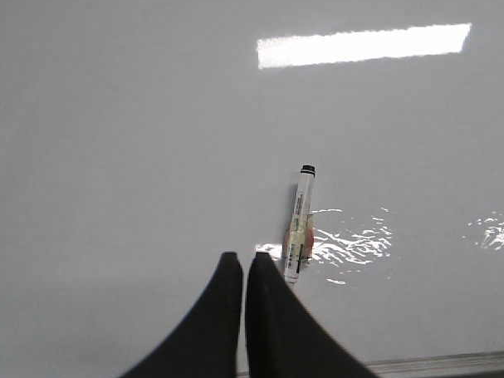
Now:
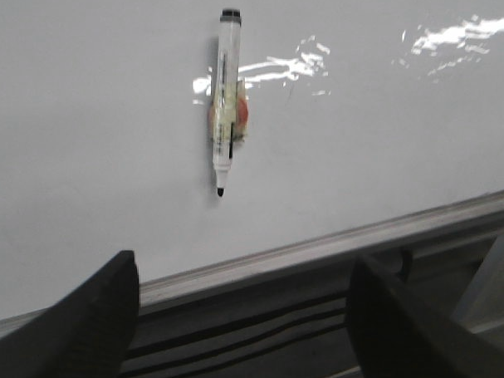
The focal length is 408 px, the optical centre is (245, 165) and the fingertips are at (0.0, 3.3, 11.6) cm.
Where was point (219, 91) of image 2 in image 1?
[294, 219]
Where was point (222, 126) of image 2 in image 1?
[293, 245]
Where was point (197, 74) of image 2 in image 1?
[279, 208]
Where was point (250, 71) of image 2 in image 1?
[321, 214]
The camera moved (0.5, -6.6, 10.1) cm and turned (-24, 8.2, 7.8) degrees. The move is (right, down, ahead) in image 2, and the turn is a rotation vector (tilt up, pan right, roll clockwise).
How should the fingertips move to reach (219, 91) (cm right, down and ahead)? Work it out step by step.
Match in image 1: (294, 219)
Lens distortion: small
With the camera's turn undone = (294, 219) rotated by (24, -8.2, -7.8) degrees = (230, 42)
Shift in y = 42 - 91 = -49 px
Pixels from centre = 42 - 165 = -123 px
Depth = (focal length * move down - pixels from centre * move ahead) / shift = (408 * (-6.6) - (-123) * 10.1) / (-49) = (-2692.8 - (-1242.3)) / (-49) = -1450.5 / (-49) = 29.6 cm
Right of the camera = (x - centre x) * depth / focal length = (219 - 245) * 29.6 / 408 = -1.9 cm
Down from the camera = (y - centre y) * depth / focal length = (91 - 165) * 29.6 / 408 = -5.4 cm
From the fingertips = (right, down, depth) - fingertips = (-1.9, -5.4, 29.6) - (0.0, 3.3, 11.6) = (-1.9, -8.7, 18.0) cm
Between the fingers? no
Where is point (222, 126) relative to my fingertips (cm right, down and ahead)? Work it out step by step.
Match in image 1: (293, 245)
Lens distortion: small
With the camera's turn undone = (293, 245) rotated by (24, -8.2, -7.8) degrees = (232, 68)
Shift in y = 68 - 126 = -58 px
Pixels from centre = 68 - 165 = -97 px
Depth = (focal length * move down - pixels from centre * move ahead) / shift = (408 * (-6.6) - (-97) * 10.1) / (-58) = (-2692.8 - (-979.7)) / (-58) = -1713.1 / (-58) = 29.5 cm
Right of the camera = (x - centre x) * depth / focal length = (222 - 245) * 29.5 / 408 = -1.7 cm
Down from the camera = (y - centre y) * depth / focal length = (126 - 165) * 29.5 / 408 = -2.8 cm
From the fingertips = (right, down, depth) - fingertips = (-1.7, -2.8, 29.5) - (0.0, 3.3, 11.6) = (-1.7, -6.1, 17.9) cm
Between the fingers? no
